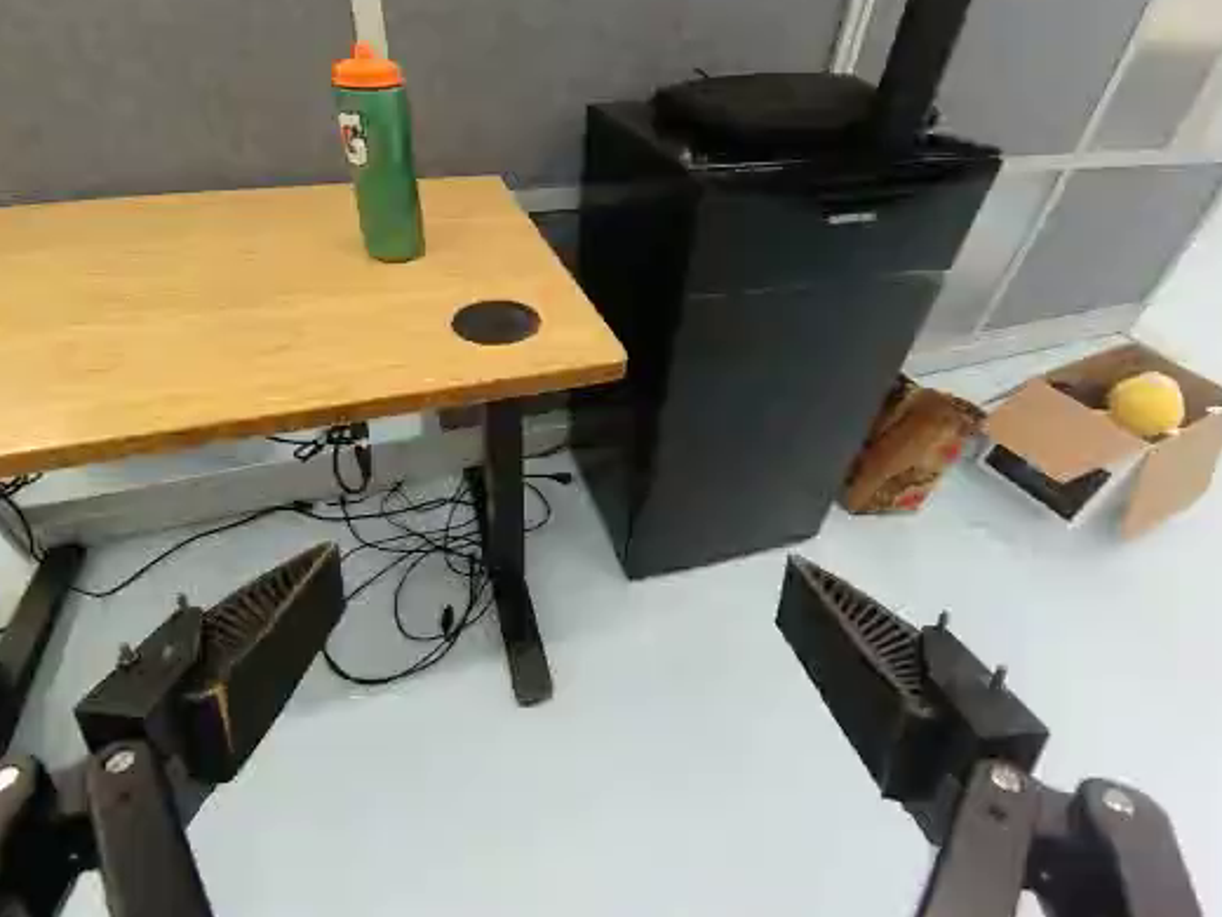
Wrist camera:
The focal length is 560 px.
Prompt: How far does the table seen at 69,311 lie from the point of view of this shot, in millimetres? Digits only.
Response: 591

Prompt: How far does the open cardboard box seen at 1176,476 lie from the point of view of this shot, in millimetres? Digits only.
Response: 1246

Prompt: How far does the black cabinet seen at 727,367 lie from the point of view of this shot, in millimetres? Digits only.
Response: 867

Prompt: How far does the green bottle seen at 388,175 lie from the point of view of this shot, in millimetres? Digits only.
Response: 643

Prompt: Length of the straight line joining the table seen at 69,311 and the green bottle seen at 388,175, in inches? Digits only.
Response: 14.6

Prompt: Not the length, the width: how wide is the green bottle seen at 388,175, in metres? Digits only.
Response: 0.076

